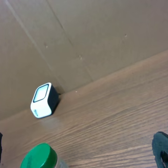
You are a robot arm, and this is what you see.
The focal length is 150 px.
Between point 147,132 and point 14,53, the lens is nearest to point 147,132.
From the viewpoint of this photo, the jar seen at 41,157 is 26.9 cm away.
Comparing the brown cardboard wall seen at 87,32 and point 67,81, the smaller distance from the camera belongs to the brown cardboard wall seen at 87,32.
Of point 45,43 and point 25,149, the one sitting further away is point 45,43.
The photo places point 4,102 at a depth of 81.1 cm.
